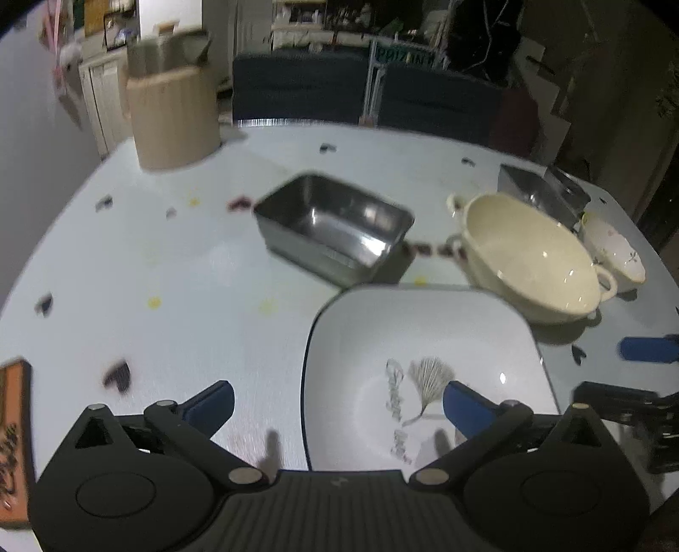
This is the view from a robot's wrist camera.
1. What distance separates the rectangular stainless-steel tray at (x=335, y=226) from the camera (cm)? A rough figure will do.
34
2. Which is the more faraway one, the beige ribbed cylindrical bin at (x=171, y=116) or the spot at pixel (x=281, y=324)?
beige ribbed cylindrical bin at (x=171, y=116)
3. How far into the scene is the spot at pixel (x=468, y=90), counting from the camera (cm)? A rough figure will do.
72
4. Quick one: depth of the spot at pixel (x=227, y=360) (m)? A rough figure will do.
0.23
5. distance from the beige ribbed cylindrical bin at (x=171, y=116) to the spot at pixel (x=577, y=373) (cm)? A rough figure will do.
58
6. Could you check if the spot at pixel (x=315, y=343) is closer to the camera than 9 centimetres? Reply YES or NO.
NO
